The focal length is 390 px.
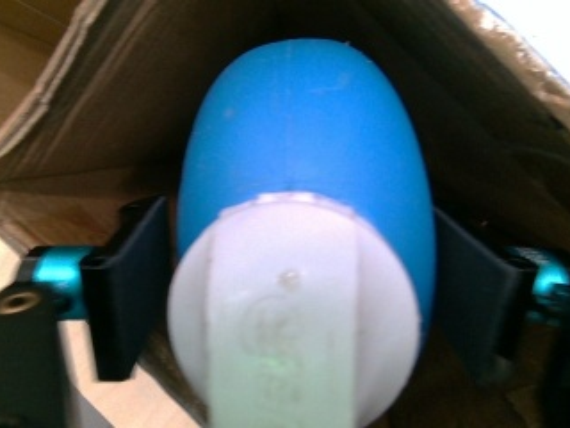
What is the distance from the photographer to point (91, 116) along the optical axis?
9.2 centimetres

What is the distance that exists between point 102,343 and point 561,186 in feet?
0.328

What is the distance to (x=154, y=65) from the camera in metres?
0.097

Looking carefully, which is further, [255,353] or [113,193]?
[113,193]

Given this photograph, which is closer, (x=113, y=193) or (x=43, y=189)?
(x=43, y=189)

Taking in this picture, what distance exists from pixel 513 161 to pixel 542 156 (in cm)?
1.4

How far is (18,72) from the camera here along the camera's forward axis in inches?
5.55

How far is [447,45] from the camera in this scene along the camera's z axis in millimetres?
78

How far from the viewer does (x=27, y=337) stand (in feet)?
0.189

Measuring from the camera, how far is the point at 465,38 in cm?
7.1

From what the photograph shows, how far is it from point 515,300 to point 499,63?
42mm

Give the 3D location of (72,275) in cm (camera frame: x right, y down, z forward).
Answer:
(-4.1, 1.2, 7.1)

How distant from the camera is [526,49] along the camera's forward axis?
0.066 metres

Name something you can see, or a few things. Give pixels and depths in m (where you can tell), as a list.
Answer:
- blue bottle (305, 152)
- white cap (291, 302): 0.056 m

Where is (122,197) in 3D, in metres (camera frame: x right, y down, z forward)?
(-0.054, -0.006, 0.124)

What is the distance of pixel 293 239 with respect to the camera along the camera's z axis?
0.193ft

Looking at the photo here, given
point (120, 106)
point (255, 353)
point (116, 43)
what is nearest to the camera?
point (255, 353)

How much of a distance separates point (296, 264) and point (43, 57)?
0.598 ft
